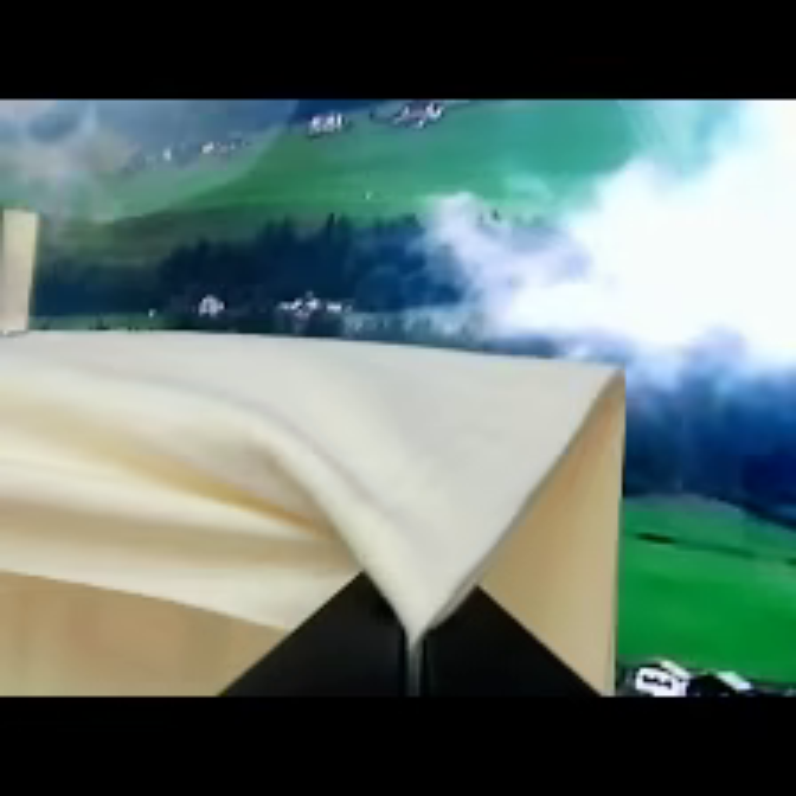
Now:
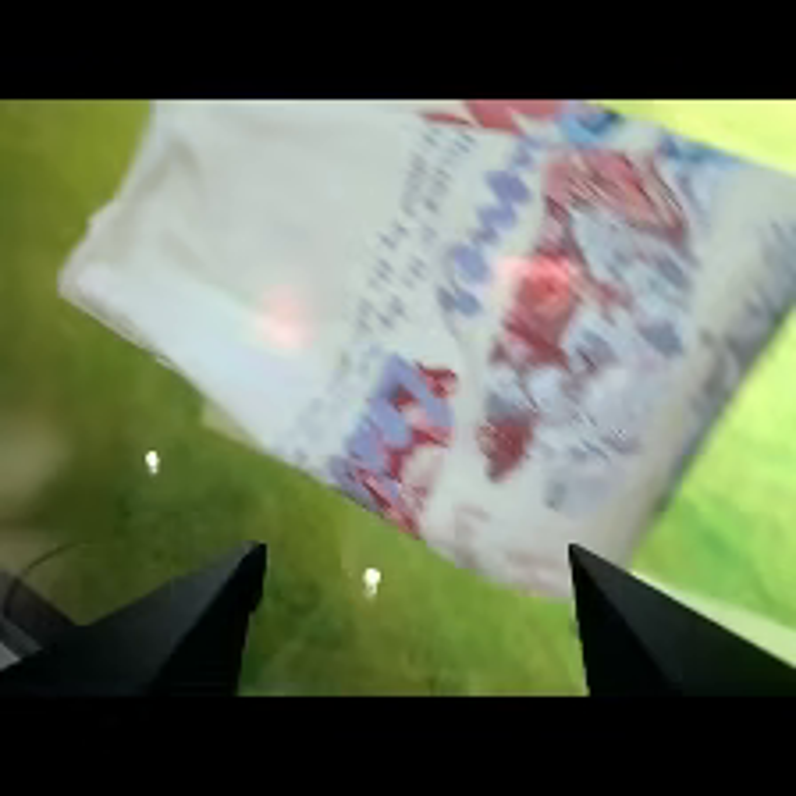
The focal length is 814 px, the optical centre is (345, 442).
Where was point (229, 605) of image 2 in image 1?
on the gripper
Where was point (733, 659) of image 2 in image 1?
on the gripper
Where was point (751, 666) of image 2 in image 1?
on the gripper
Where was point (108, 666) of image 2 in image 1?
on the gripper
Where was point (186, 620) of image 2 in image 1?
on the gripper
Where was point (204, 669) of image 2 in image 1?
on the gripper
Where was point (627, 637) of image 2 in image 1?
on the gripper
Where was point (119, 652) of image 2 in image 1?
on the gripper
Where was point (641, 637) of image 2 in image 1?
on the gripper
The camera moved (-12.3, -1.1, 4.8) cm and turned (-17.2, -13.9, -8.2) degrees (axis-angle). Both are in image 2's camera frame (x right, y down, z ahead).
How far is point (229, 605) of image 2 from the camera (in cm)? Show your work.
Match in image 1: it moves with the camera, so can't triangulate
Estimated depth ≈ 14.5 cm
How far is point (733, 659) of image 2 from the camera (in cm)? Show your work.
Match in image 1: it moves with the camera, so can't triangulate
Estimated depth ≈ 11.3 cm
